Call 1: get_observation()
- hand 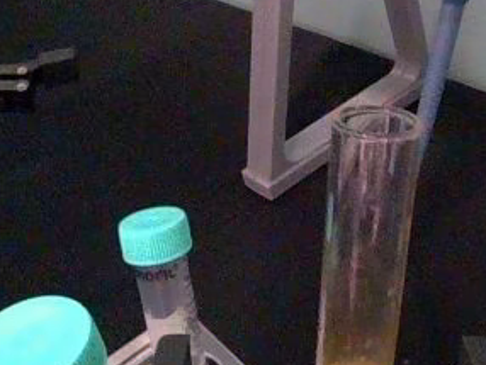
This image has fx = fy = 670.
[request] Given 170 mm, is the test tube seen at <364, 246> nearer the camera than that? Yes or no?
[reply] Yes.
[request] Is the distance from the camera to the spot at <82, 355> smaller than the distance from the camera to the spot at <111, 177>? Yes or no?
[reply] Yes.
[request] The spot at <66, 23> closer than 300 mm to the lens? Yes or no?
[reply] No.
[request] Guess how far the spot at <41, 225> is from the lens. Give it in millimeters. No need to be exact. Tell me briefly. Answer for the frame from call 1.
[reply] Approximately 416 mm.
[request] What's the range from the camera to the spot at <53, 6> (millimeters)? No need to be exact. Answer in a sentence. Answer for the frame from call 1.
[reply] The camera is 703 mm from the spot at <53, 6>.
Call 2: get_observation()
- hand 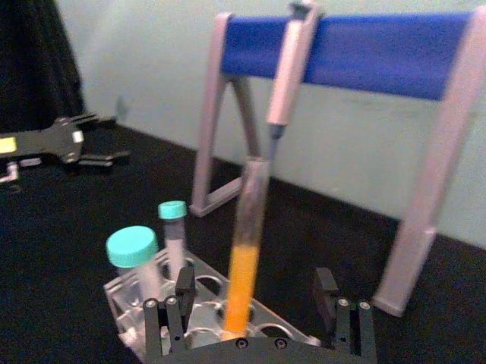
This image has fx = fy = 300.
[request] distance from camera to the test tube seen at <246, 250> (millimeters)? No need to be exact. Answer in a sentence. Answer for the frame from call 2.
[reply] The depth is 216 mm.
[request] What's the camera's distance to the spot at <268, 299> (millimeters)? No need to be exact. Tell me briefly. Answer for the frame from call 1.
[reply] Looks like 340 mm.
